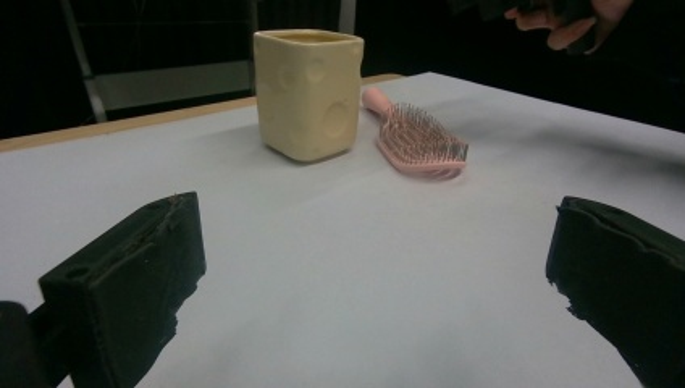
As for the cream square cup at (x=307, y=60) and the pink plastic paddle hairbrush at (x=424, y=151), the farther away is the pink plastic paddle hairbrush.
The real width of the cream square cup at (x=307, y=60) is roughly 9.7 cm.
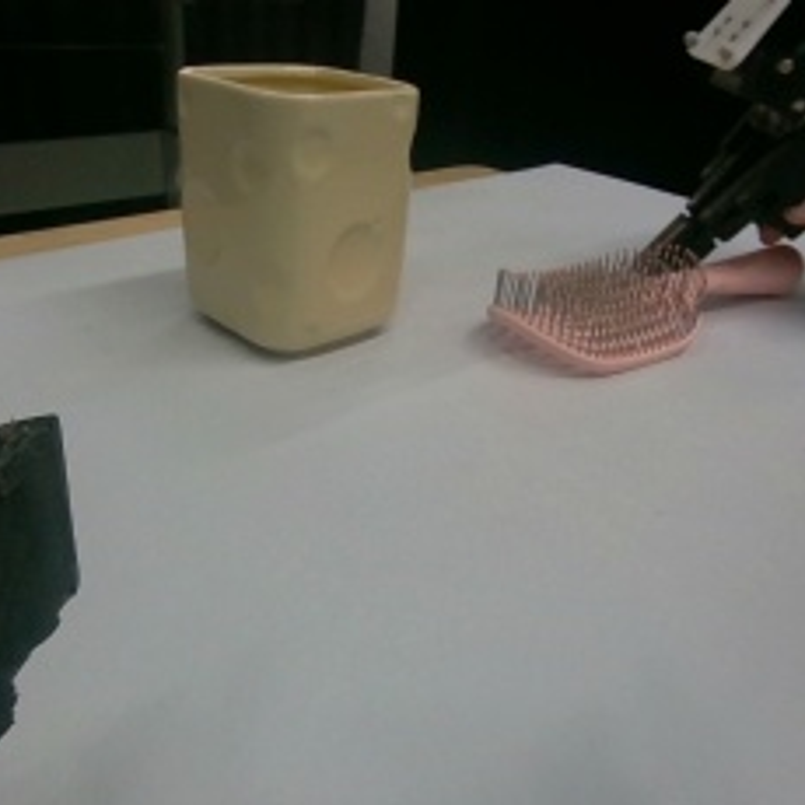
As for the pink plastic paddle hairbrush at (x=603, y=309) and the cream square cup at (x=295, y=131), the farther away is the pink plastic paddle hairbrush.
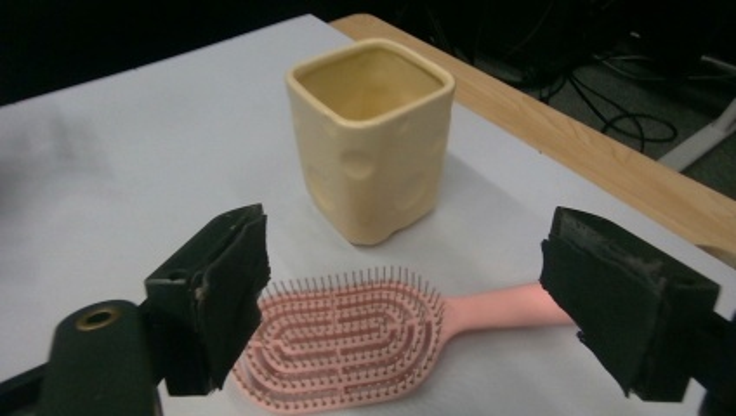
As for the cup at (x=368, y=91) and the pink plastic paddle hairbrush at (x=356, y=330), the farther away is the cup.
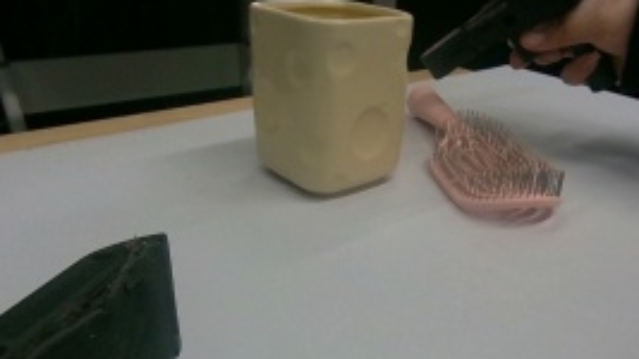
As for the pink plastic paddle hairbrush at (x=501, y=183) and the cream square cup at (x=331, y=44), the farther away is the pink plastic paddle hairbrush.
